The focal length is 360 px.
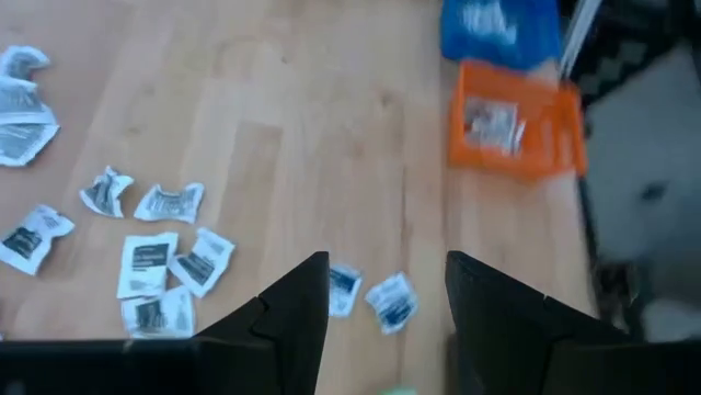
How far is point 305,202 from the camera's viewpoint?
370 mm

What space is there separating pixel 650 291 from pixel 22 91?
662mm

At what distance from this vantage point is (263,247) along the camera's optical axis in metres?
0.346

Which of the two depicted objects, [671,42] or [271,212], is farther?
[671,42]

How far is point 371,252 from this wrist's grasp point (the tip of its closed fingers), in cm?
25.9

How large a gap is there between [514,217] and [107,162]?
0.437 m

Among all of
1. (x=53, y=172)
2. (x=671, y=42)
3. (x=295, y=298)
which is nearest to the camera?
(x=295, y=298)

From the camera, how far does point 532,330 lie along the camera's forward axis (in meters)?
0.062

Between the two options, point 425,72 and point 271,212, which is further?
point 425,72

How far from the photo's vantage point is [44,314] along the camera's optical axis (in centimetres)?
29.0

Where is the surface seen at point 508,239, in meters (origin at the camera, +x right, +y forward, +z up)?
(0.178, 0.404, -0.044)

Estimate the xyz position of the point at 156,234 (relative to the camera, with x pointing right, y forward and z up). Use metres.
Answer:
(-0.184, 0.329, -0.031)

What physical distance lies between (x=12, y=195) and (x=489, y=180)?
48.2 centimetres

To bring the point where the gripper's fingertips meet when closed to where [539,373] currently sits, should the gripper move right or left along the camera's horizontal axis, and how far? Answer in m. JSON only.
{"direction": "right", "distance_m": 0.022}

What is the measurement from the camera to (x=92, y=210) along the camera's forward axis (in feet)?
1.065

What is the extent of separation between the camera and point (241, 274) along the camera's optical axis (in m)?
0.333

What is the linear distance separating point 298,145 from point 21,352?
0.364 meters

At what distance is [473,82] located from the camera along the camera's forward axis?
1.381 ft

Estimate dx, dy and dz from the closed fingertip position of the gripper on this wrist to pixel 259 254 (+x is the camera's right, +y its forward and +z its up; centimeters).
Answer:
(-10.1, 23.3, -3.2)

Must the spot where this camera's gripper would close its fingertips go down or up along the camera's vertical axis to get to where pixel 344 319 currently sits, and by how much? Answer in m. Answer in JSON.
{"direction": "down", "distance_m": 0.094}

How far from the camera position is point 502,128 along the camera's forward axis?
1.369ft

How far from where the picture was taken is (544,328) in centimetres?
6.1

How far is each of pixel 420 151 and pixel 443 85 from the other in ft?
0.355

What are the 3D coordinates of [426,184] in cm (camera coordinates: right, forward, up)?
(8.4, 40.6, 1.8)

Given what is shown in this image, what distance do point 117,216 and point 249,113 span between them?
0.165 m

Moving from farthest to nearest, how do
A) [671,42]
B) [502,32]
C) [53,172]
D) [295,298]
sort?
1. [671,42]
2. [502,32]
3. [53,172]
4. [295,298]

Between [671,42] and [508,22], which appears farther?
[671,42]
